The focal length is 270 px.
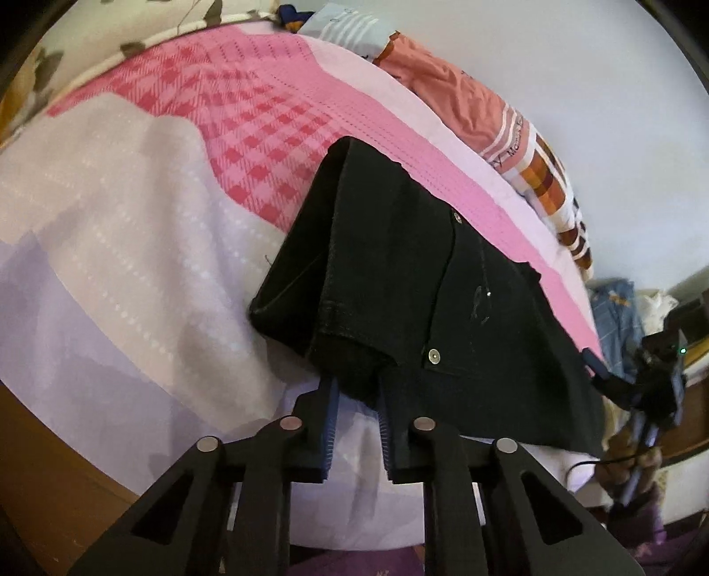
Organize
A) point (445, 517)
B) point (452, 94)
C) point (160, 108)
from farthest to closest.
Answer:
point (452, 94)
point (160, 108)
point (445, 517)

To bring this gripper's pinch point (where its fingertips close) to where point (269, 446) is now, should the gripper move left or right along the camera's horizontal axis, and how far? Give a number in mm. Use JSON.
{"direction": "left", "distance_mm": 23}

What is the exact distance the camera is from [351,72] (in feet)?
1.023

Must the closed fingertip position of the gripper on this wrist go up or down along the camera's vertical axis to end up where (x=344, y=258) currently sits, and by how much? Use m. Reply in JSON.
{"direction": "up", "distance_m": 0.054}

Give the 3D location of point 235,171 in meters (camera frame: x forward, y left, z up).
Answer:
(0.161, 0.084, 0.089)

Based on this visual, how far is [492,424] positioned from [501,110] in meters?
0.577

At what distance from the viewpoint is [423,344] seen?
0.540ft

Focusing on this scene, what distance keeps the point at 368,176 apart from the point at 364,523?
0.196 m

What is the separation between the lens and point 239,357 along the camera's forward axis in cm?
11.3

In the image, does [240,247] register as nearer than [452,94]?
Yes

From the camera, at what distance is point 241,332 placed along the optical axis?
0.385 feet

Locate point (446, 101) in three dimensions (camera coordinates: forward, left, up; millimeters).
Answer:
(393, -169, 372)

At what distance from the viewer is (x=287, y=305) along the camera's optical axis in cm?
12.8

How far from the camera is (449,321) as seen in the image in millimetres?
182

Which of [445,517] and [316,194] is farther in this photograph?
[316,194]

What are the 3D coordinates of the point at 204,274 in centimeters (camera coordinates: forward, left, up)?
(11.0, 6.8, 1.1)

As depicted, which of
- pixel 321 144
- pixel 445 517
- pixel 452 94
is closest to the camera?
pixel 445 517

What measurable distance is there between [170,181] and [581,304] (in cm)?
84.8

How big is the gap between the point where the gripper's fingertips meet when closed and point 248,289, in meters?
0.070

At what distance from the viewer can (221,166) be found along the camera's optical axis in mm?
154

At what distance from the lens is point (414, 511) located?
11.8cm

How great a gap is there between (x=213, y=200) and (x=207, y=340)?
0.080 metres

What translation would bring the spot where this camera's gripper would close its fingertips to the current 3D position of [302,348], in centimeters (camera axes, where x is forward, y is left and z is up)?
(0.2, 2.6, 1.0)

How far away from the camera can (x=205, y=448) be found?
61mm

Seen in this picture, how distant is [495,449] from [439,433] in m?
0.018

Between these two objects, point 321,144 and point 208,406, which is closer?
point 208,406
